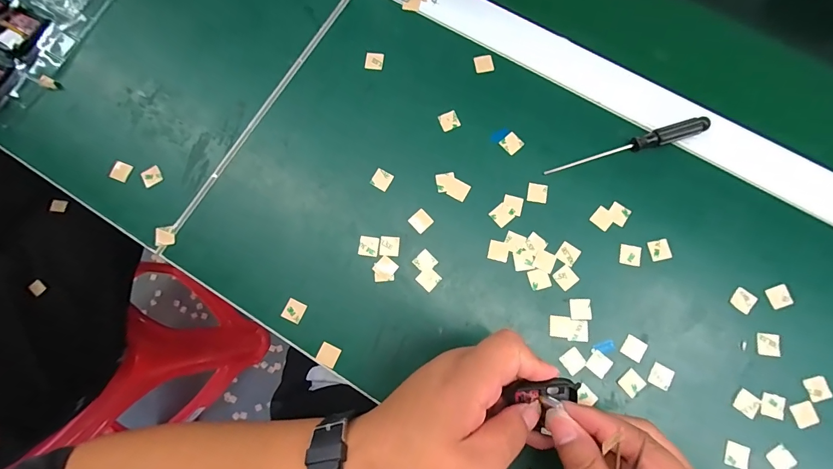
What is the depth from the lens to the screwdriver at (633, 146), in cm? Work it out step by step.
Opposite edges: (544, 174), (709, 119)
Real size parallel to the image plane ≈ 13.9 cm
Apparent size = √((709 − 544)² + (174 − 119)²) = 174 px
Focal length ≈ 380 px
Distance = focal length × real size ÷ apparent size = 380 × 13.9 ÷ 174 = 30.4 cm
